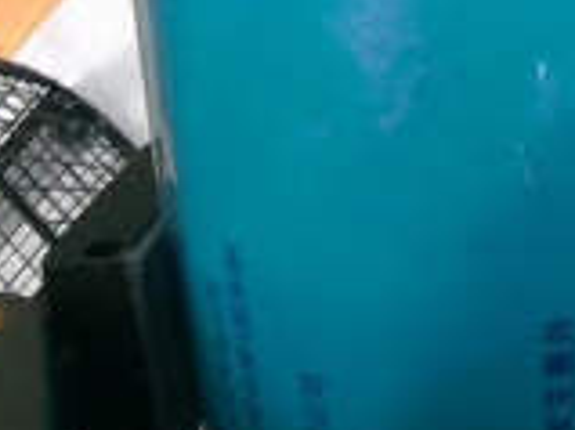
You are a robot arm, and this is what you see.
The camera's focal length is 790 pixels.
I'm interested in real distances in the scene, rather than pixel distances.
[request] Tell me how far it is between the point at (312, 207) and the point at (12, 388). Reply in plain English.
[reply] Approximately 3.0cm.
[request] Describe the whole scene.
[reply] A shiny teal-blue object with dark printed characters fills most of the view, very close to the camera. At the left are a solid black part with a hole in it and a round black mesh item, with a white surface and a bit of orange-brown behind them.
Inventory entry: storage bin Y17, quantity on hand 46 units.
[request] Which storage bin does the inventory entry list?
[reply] Y17
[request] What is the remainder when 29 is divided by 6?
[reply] 5
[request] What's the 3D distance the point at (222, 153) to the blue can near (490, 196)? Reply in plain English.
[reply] The distance is about 2.2cm.
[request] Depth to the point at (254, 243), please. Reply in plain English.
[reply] About 6.6cm from the camera.
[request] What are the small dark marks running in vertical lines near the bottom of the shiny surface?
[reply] Printed characters
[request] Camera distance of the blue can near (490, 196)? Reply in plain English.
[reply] It's 5.6cm away.
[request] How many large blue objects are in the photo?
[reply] One
